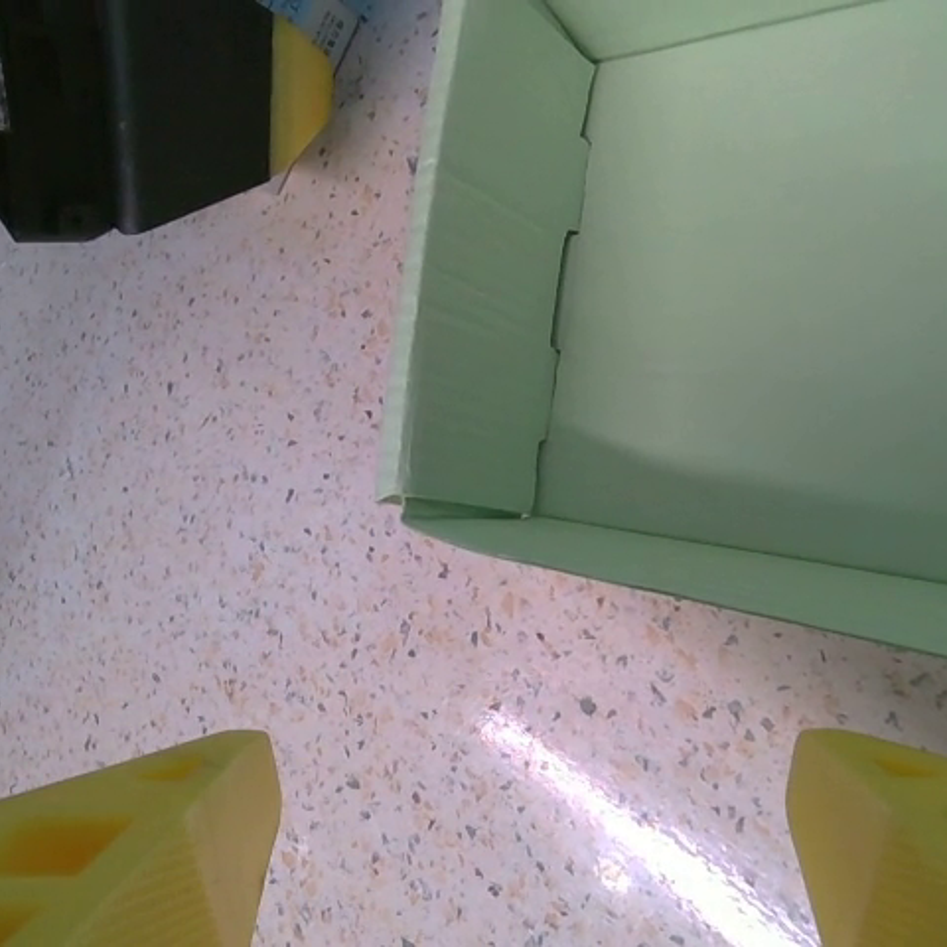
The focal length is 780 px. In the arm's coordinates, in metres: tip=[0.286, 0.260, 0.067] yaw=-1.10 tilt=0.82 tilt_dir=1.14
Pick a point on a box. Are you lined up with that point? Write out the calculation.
Box: at (833, 296)
Where the gripper would land if lowered vertically: (705, 710)
Error right in the image: about 0.027 m
Error up in the image: about 0.071 m
Image right, in the arm's axes = (cos(yaw), sin(yaw)) = (cos(-1.10), sin(-1.10)) = (0.454, -0.891)
Image up, in the arm's axes = (-sin(yaw), cos(yaw)) = (0.891, 0.454)
Move = error right * image right + error up * image up = 0.027 * (0.454, -0.891) + 0.071 * (0.891, 0.454) = (0.076, 0.008) m
Goal = tip + move = (0.286, 0.260) + (0.076, 0.008) = (0.362, 0.268) m
Distance to move = sqrt(0.076^2 + 0.008^2) = 0.076 m
Lined up (within 0.02 m)? 0.076 >= 0.02, so no
